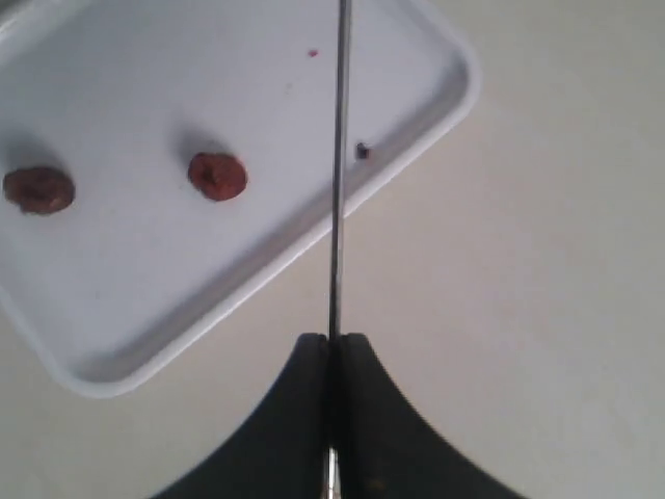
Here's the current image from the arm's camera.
Estimate how far from the lens the spot at pixel column 376, row 233 is. Answer in millimeters. Answer: 253 mm.
From where this photo was taken, how far away is the spot at pixel column 498, row 31? Answer in millimeters. Answer: 273 mm.
How far is the spot at pixel column 63, row 320 from me, looking through this camera? Answer in millimeters. Answer: 245 mm.
How far would I have to move to get from the spot at pixel column 376, row 233 to the spot at pixel column 182, row 112 in a straight line? Answer in millimeters. Answer: 116 mm.
What's the 3D distance the spot at pixel column 214, row 344 to the spot at pixel column 648, row 254? Answer in millimeters. Answer: 214 mm.
Estimate depth: the spot at pixel column 648, row 254. Answer in millimeters. Answer: 251 mm.
What distance separates the spot at pixel column 63, row 320 from the spot at pixel column 630, row 410? Answer in millimeters. Answer: 267 mm.
Tell me the distance from the viewpoint to the spot at pixel column 630, row 410. Answer in millimeters. Answer: 238 mm.
